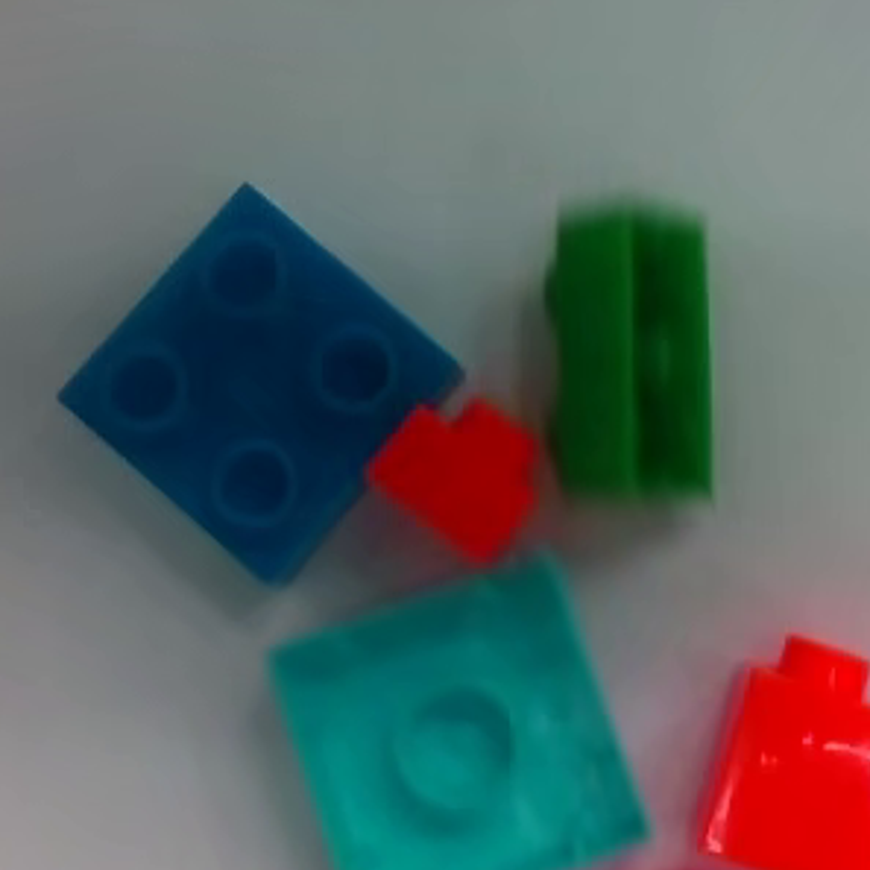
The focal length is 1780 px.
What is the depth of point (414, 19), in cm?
20.2
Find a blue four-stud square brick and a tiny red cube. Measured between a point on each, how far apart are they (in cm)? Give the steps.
Blue four-stud square brick: pixel (253, 376), depth ≈ 18.7 cm
Tiny red cube: pixel (464, 476), depth ≈ 18.2 cm
Offset across the image ≈ 2.4 cm
Depth offset = 18.7 − 18.2 = 0.5 cm
Distance = √(offset across the image² + depth offset²) = √(2.4² + 0.5²) = 2.5 cm
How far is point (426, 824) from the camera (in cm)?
18.2
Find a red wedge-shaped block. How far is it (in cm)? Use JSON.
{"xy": [865, 812], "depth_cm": 17.4}
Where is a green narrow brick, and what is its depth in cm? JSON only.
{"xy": [631, 352], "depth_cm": 18.2}
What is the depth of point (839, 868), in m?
0.173
